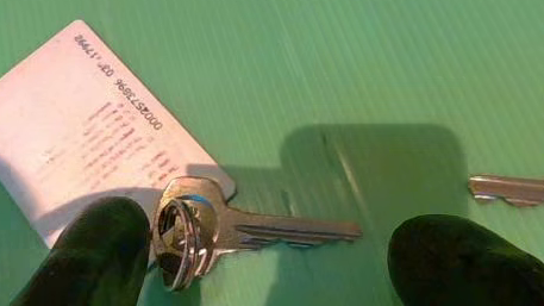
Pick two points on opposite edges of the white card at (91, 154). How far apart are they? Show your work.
True size ≈ 4.5 cm
Edges: (21, 209), (159, 102)
Apparent size = √((159 - 21)² + (209 - 102)²) = 175 px
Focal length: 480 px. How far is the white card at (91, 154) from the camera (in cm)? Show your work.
Distance from the camera = focal length × true size / apparent size = 480 × 4.5 / 175 = 12.3 cm
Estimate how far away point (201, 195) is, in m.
0.115
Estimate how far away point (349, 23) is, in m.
0.134
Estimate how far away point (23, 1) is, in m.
0.147
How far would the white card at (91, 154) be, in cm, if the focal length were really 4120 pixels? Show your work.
Distance from the camera = focal length × true size / apparent size = 4120 × 4.5 / 175 = 105.9 cm
